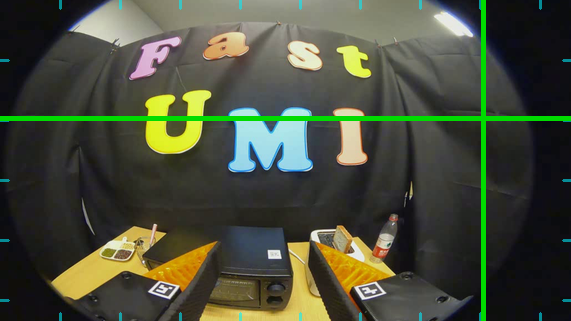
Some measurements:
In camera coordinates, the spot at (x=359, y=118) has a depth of 33 inches.
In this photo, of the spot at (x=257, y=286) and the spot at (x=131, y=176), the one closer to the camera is the spot at (x=257, y=286).
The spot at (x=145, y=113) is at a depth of 25 inches.
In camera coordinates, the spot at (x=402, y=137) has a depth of 32 inches.
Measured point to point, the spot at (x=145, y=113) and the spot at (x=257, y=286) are 35 inches apart.
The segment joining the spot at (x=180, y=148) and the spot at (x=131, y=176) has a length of 12 inches.
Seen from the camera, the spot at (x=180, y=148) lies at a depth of 27 inches.
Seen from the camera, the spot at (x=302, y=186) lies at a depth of 31 inches.
